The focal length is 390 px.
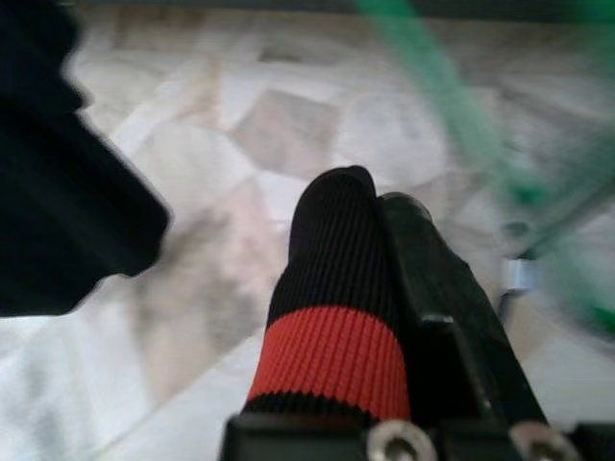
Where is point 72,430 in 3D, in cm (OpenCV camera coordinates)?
(-42.5, 36.4, 70.3)

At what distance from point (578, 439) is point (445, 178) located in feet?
2.85

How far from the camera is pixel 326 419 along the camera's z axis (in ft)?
0.18

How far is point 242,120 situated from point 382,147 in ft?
1.23

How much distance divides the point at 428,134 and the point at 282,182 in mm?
372

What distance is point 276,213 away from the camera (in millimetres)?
874

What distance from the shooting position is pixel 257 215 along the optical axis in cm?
87.7

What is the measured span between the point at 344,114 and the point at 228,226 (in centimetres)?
41.4

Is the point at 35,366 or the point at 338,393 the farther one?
the point at 35,366

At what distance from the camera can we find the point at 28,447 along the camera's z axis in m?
0.70

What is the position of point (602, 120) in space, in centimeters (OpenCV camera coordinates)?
(69.3, -25.6, 90.2)

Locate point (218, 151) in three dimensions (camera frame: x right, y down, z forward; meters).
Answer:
(-0.224, -0.198, 0.980)

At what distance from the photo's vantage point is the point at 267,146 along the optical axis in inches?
38.13

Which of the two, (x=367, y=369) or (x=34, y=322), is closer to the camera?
(x=367, y=369)

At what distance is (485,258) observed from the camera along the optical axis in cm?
78.8

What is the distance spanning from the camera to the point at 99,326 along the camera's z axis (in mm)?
800

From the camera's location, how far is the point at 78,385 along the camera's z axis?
2.445 feet

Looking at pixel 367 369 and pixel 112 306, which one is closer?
pixel 367 369

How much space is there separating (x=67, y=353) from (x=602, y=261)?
1.09 meters

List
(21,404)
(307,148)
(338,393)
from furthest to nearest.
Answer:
1. (307,148)
2. (21,404)
3. (338,393)

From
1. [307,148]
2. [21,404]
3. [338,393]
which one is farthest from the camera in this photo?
[307,148]

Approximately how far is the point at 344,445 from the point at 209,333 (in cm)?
77.0

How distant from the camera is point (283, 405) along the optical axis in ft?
0.21
